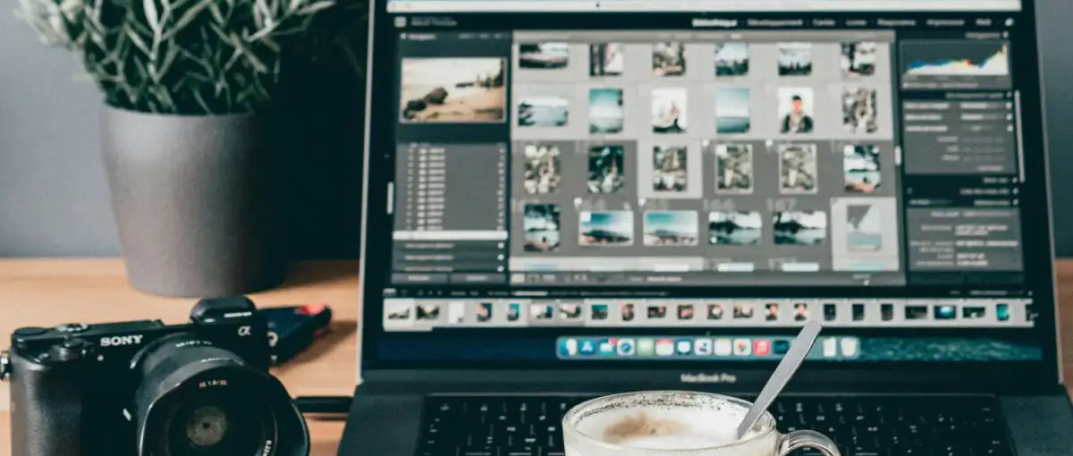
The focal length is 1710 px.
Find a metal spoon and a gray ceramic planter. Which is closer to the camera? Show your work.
Metal spoon: at (781, 375), depth ≈ 65.7 cm
Gray ceramic planter: at (191, 202), depth ≈ 92.3 cm
Comparison: 65.7 < 92.3
Answer: metal spoon
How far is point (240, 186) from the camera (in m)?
0.92
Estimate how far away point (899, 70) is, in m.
0.83
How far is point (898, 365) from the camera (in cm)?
81.2
